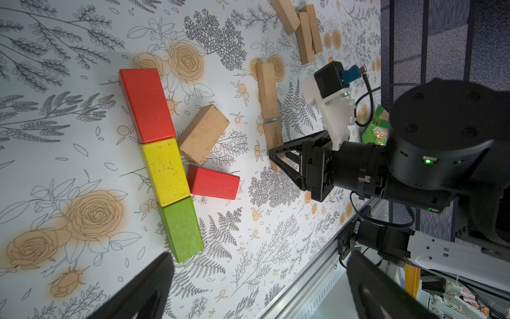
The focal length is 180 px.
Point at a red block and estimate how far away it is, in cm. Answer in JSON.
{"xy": [146, 105], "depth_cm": 16.0}
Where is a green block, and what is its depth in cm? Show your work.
Pixel: (181, 228)
Opposite edges: (174, 202), (191, 256)
Size in the image = sqrt((191 - 174)^2 + (256 - 202)^2) = 57 px
True size ≈ 6.0 cm
Depth = focal length * true size / size in the image = 180 * 6.0 / 57 = 18.9 cm
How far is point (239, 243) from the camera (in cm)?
27.2
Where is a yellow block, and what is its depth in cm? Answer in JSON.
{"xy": [165, 171], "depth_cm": 17.3}
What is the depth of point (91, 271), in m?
0.166
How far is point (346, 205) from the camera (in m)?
0.492
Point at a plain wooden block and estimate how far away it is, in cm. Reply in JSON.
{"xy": [202, 133], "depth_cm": 19.4}
